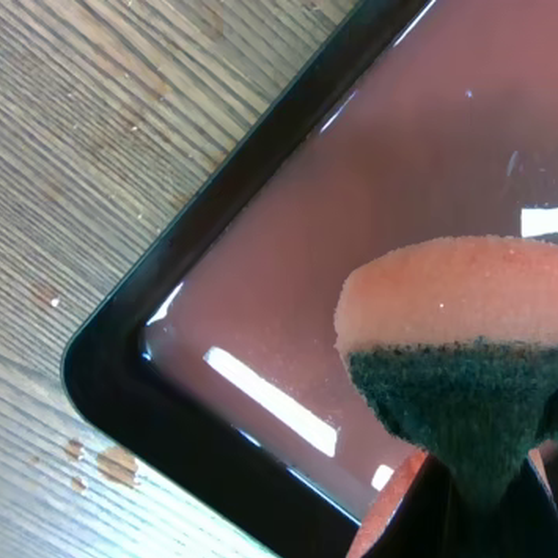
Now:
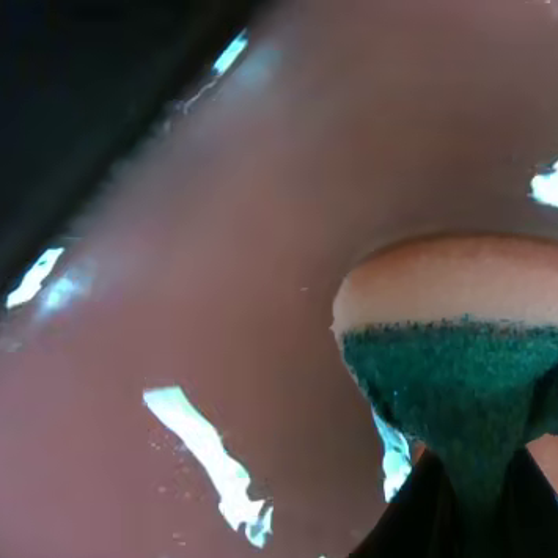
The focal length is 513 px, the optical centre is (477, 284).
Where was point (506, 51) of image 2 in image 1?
[455, 107]
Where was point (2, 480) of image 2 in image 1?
[216, 316]
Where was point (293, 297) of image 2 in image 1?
[358, 224]
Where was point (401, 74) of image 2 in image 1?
[407, 119]
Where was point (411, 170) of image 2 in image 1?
[412, 163]
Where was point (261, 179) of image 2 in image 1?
[343, 168]
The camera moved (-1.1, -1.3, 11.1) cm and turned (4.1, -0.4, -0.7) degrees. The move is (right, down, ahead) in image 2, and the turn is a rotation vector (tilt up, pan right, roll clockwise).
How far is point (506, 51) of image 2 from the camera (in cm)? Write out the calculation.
In image 1: (455, 107)
Lens distortion: small
Corrected for the turn = (455, 107) rotated by (-4.1, 0.4, 0.7) degrees = (461, 147)
Shift in y = 147 − 51 = 96 px
Pixels from centre = 147 − 284 = -137 px
Depth = (focal length × move down − pixels from centre × move ahead) ÷ shift = (513 × (-1.3) − (-137) × 11.1) ÷ 96 = (-666.9 − (-1520.7)) ÷ 96 = 853.8 ÷ 96 = 8.9 cm
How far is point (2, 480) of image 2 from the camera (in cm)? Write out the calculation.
In image 1: (216, 316)
Lens distortion: too large to triangulate
Depth by eye ≈ 10.5 cm
